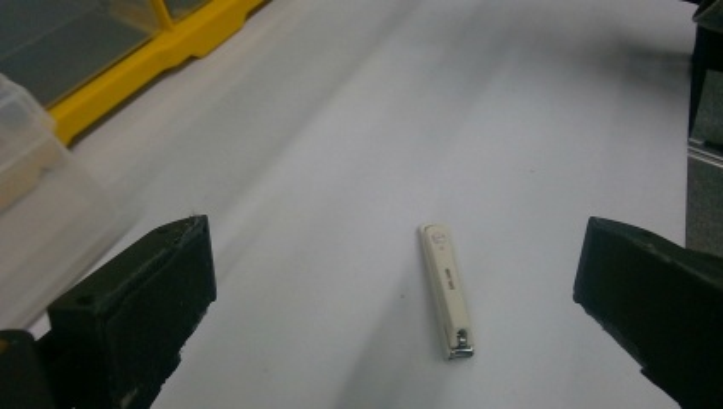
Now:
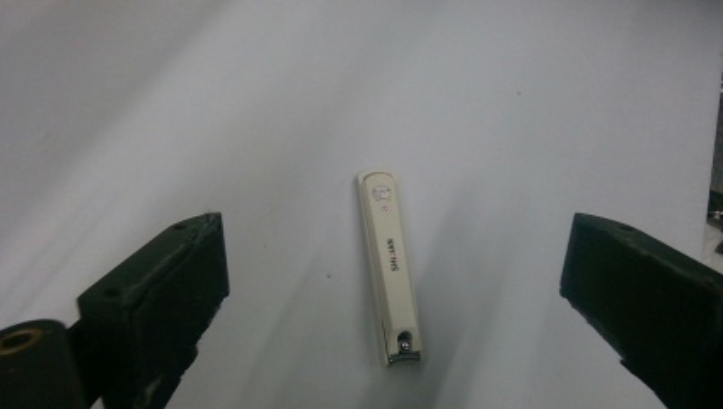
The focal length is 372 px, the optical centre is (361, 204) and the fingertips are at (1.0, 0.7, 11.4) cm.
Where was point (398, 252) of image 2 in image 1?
[453, 277]
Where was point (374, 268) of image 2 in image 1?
[435, 288]
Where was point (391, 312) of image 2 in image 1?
[451, 316]
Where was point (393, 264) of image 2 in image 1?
[450, 285]
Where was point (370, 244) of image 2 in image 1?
[432, 272]
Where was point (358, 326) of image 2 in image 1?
[425, 331]
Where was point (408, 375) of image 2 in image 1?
[464, 367]
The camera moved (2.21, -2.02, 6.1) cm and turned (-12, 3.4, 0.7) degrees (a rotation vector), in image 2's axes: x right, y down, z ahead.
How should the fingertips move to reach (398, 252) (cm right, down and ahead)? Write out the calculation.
Match in image 1: (453, 277)
Lens distortion: small
With the camera's turn undone = (453, 277) rotated by (12, -3.4, -0.7) degrees = (429, 197)
Shift in y = 197 - 252 = -55 px
Pixels from centre = 197 - 204 = -7 px
Depth = (focal length * move down - pixels from centre * move ahead) / shift = (372 * (-2.02) - (-7) * 6.1) / (-55) = (-751.44 - (-42.7)) / (-55) = -708.74 / (-55) = 12.9 cm
Right of the camera = (x - centre x) * depth / focal length = (398 - 361) * 12.9 / 372 = 1.3 cm
Down from the camera = (y - centre y) * depth / focal length = (252 - 204) * 12.9 / 372 = 1.7 cm
From the fingertips = (right, down, depth) - fingertips = (1.3, 1.7, 12.9) - (1.0, 0.7, 11.4) = (0.3, 1.0, 1.5) cm
Between the fingers? maybe
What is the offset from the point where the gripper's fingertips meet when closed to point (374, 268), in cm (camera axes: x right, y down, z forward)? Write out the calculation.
Match in image 1: (435, 288)
Lens distortion: small
With the camera's turn undone = (435, 288) rotated by (12, -3.4, -0.7) degrees = (411, 208)
Shift in y = 208 - 268 = -60 px
Pixels from centre = 208 - 204 = 4 px
Depth = (focal length * move down - pixels from centre * move ahead) / shift = (372 * (-2.02) - 4 * 6.1) / (-60) = (-751.44 - 24.4) / (-60) = -775.84 / (-60) = 12.9 cm
Right of the camera = (x - centre x) * depth / focal length = (374 - 361) * 12.9 / 372 = 0.5 cm
Down from the camera = (y - centre y) * depth / focal length = (268 - 204) * 12.9 / 372 = 2.2 cm
From the fingertips = (right, down, depth) - fingertips = (0.5, 2.2, 12.9) - (1.0, 0.7, 11.4) = (-0.5, 1.5, 1.5) cm
Between the fingers? no
